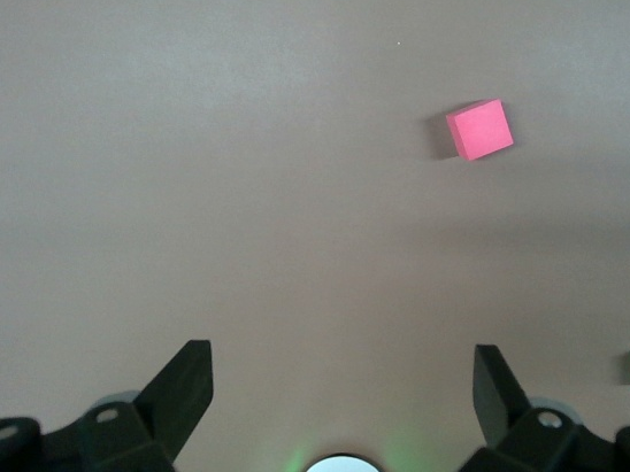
1. How far in front of the tool tip does the pink cube located at [478, 126] sit along the gripper's axis, ignoring sideways offset?
about 0.395 m
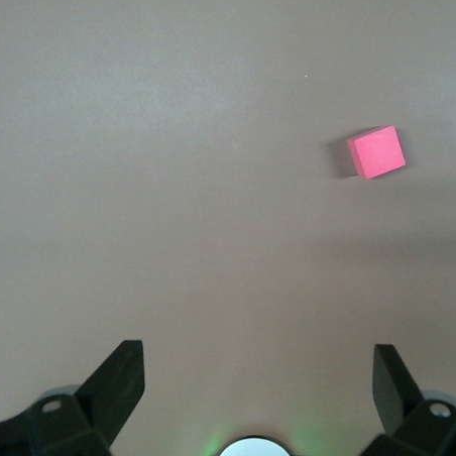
2. How far in front of the tool tip does the pink cube located at [375, 148] sit along the gripper's axis, ignoring sideways offset?
about 0.398 m
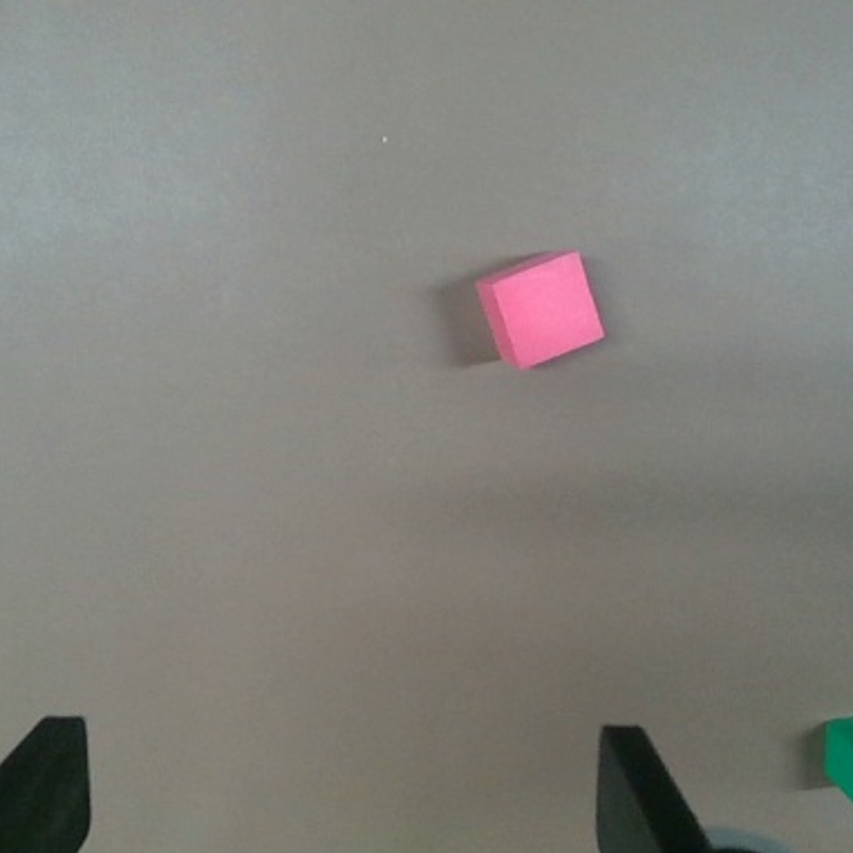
3. How far in front of the tool tip does the pink cube located at [538, 303] sit along the gripper's axis, ignoring sideways offset?
about 0.403 m
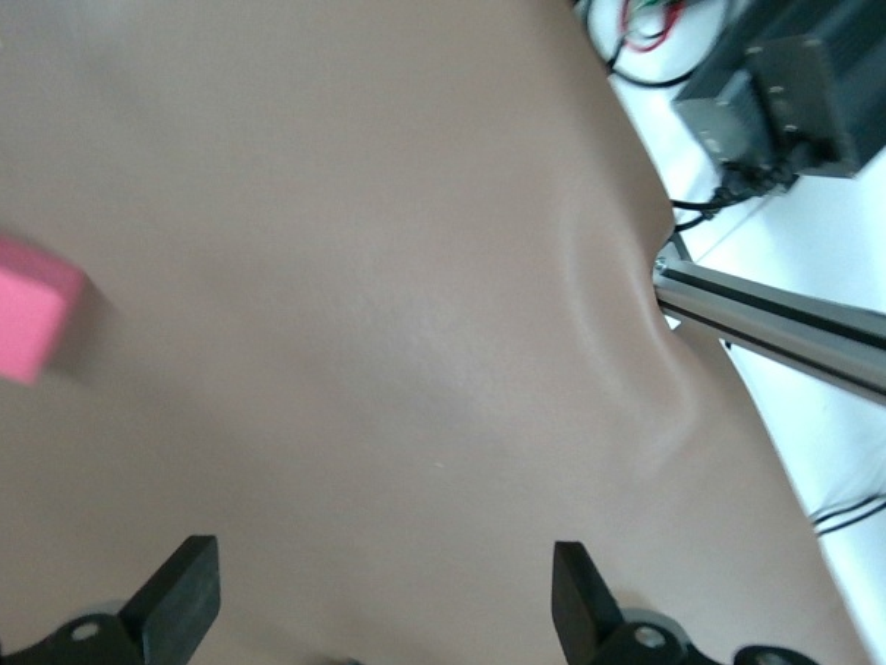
4. How far in front of the tool tip does the pink cube located at [12, 292] sit along the gripper's axis, ignoring sideways offset?
about 0.158 m
